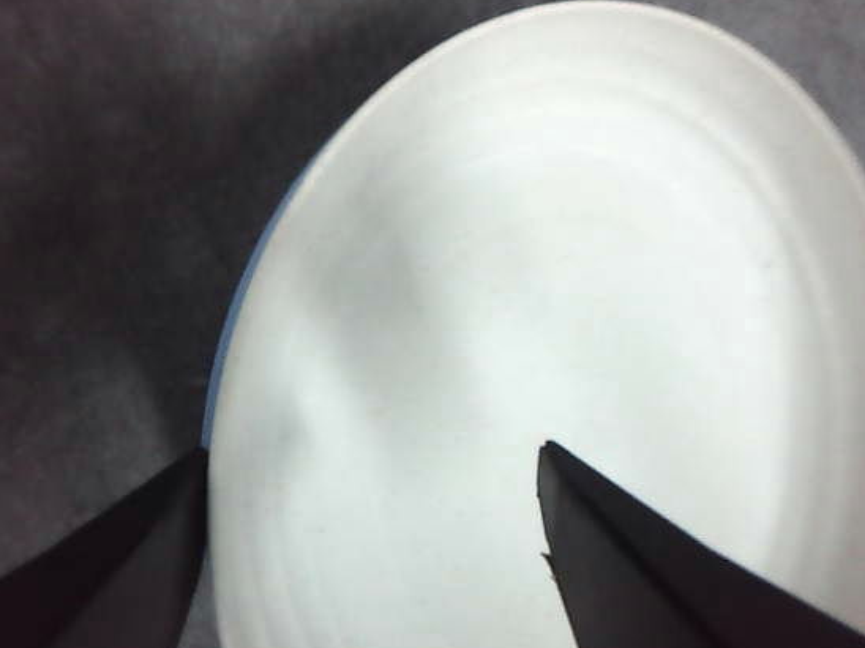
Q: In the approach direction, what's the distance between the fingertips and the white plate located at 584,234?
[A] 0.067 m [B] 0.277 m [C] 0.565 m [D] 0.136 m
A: A
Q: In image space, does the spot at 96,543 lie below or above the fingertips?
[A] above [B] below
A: B
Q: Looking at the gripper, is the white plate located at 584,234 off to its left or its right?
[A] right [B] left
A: A
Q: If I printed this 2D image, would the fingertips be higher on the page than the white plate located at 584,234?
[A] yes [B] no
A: B
